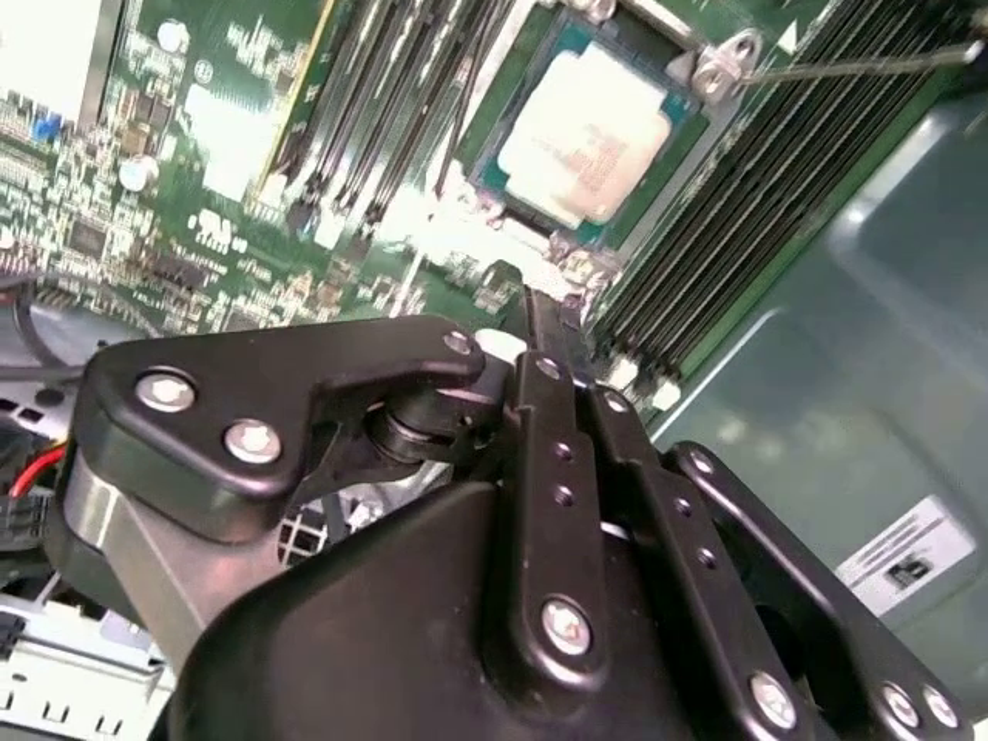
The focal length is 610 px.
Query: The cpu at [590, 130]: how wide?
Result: approx. 4.3 centimetres
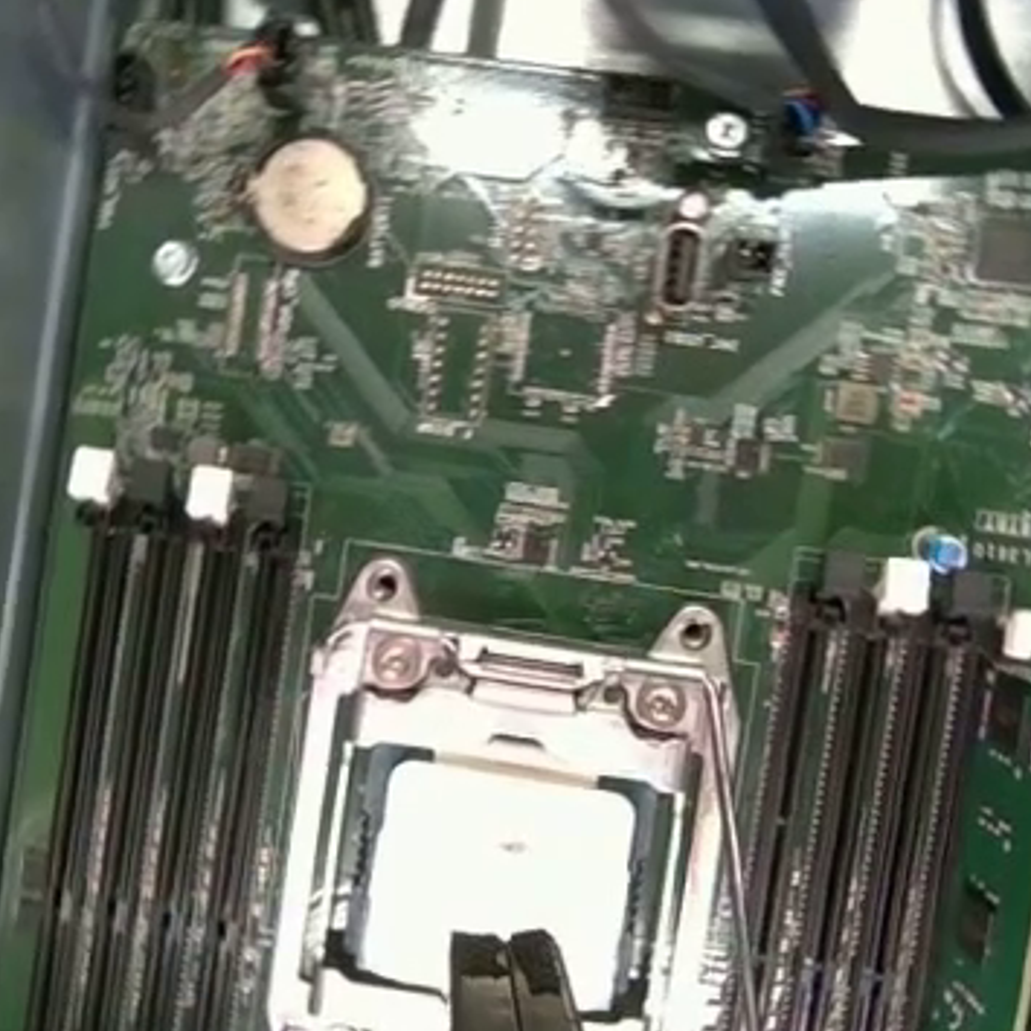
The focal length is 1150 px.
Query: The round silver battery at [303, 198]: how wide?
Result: approx. 2.1 centimetres
